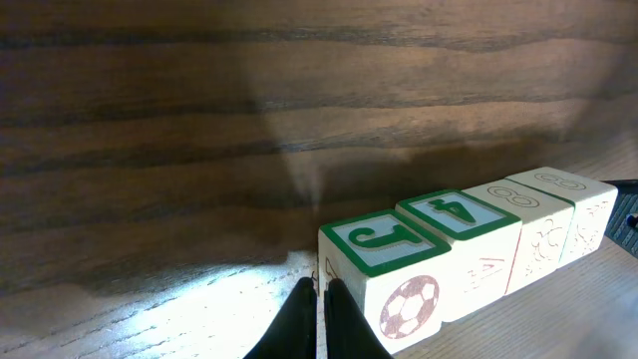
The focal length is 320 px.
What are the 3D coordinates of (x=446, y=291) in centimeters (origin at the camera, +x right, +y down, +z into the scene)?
(3.7, 3.3, 9.5)

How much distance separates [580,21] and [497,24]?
5.0 centimetres

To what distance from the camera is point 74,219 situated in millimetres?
73

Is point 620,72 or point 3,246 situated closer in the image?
point 3,246

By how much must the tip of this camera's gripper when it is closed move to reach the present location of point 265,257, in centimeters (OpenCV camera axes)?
(-1.6, -1.0, 0.4)

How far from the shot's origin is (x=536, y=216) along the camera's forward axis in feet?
0.354

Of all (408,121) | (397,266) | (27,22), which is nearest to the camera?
(27,22)

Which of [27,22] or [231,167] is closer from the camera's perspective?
[27,22]

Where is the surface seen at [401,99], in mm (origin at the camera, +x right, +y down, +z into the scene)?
(25, -26, 102)

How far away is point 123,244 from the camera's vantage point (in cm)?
7.9

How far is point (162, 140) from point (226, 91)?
0.74 inches

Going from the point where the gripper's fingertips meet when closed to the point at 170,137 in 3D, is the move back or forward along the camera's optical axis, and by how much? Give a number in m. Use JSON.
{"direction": "back", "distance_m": 0.019}

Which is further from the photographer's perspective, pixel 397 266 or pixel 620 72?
pixel 620 72

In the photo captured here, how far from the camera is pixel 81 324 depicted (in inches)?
3.18

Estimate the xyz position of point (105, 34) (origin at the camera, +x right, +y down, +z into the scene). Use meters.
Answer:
(-0.044, -0.029, 0.064)

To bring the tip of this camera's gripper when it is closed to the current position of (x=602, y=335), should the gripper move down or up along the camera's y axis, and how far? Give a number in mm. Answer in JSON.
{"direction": "down", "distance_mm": 105}

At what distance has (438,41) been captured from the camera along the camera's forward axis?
10.2 centimetres

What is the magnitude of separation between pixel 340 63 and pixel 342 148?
24mm

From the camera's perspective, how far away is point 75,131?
0.067m

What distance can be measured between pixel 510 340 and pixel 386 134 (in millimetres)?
180

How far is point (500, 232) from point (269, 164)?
73 mm

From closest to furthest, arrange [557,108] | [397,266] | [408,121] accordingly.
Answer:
1. [397,266]
2. [408,121]
3. [557,108]

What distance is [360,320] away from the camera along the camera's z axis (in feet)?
0.221

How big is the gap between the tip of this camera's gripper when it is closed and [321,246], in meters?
0.015

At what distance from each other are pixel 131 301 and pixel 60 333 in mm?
16

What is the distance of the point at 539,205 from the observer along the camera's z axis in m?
0.115

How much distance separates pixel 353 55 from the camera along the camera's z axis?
90 mm
